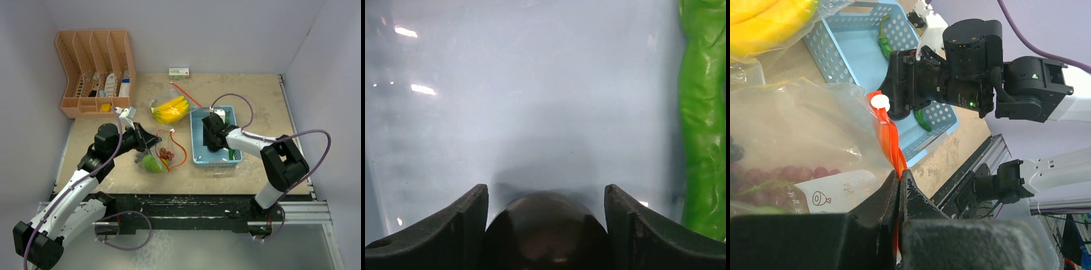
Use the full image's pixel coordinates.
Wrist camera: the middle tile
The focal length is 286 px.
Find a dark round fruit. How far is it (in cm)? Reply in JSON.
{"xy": [544, 266], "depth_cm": 11.6}
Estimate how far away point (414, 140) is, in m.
0.155
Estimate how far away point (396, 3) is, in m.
0.136
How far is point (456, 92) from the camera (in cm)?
14.9
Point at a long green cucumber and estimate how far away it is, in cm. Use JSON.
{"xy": [708, 106], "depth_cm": 13.4}
